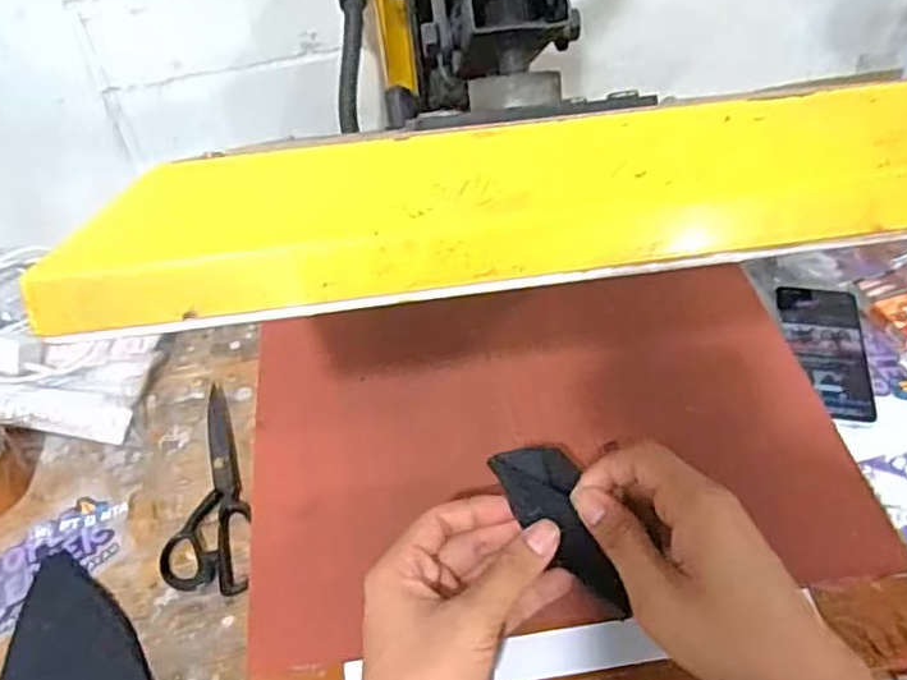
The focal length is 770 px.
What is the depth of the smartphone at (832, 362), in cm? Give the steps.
Edge pixels: (812, 288), (836, 420)
Actual size across the line of sight ~ 12.5 cm
Size in pixels = sqrt((836 - 812)**2 + (420 - 288)**2) = 134 px
Distance from the camera = focal length * actual size / size in pixels = 770 * 12.5 / 134 = 71.8 cm
